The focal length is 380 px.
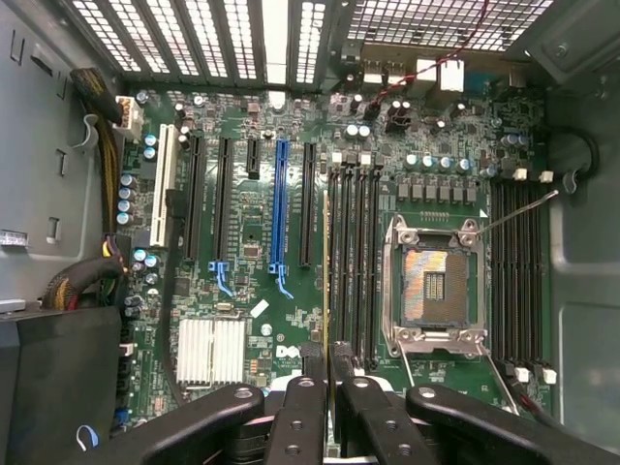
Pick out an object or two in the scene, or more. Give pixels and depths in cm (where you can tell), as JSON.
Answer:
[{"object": "ribbed heat sink", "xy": [211, 351], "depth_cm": 26.0}, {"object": "open processor socket", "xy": [431, 286], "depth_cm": 27.9}, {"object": "ram", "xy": [325, 253]}, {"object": "white printed logo", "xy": [286, 353], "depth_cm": 26.9}, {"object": "green motherboard", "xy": [251, 241], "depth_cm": 27.6}]

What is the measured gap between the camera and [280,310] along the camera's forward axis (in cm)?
27.2

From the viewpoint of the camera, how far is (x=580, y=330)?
0.259m

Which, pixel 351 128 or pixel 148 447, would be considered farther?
pixel 351 128

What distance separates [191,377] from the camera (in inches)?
10.07

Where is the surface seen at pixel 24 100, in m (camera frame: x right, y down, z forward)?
(-0.137, -0.066, 0.182)

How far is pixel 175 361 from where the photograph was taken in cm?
26.2

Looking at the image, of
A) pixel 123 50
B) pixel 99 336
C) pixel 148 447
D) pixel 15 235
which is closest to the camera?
pixel 148 447

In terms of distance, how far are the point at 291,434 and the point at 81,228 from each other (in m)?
0.217

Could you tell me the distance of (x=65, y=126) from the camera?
0.216 metres

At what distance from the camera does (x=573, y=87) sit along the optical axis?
25.3 cm

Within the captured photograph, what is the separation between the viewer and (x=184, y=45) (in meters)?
0.236

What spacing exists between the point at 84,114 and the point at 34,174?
0.062 m

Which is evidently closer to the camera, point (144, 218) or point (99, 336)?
point (99, 336)

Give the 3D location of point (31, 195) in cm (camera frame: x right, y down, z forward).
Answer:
(-14.0, -2.1, 19.1)

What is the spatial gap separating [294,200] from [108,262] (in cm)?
13.0

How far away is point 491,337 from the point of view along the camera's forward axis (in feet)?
0.913

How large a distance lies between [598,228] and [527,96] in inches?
4.68
